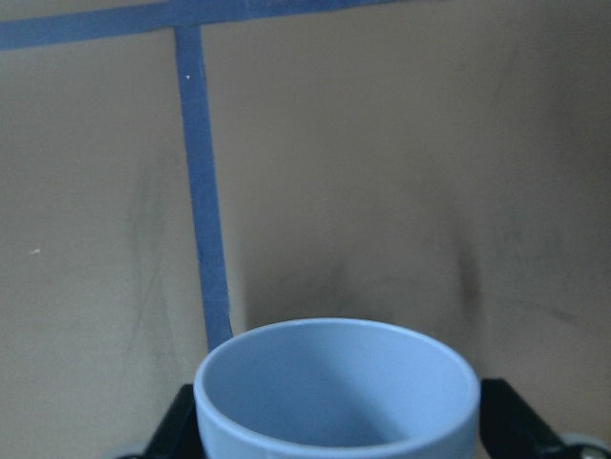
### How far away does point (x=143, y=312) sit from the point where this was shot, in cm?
That's 16.8 centimetres.

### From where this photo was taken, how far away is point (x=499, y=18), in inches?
About 6.2 inches.

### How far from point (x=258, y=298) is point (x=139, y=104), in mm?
Approximately 84 millimetres.

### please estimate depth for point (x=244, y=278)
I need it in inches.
It's roughly 6.5 inches from the lens.

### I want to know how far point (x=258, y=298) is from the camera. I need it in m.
Close to 0.167 metres.

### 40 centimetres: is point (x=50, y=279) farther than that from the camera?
no

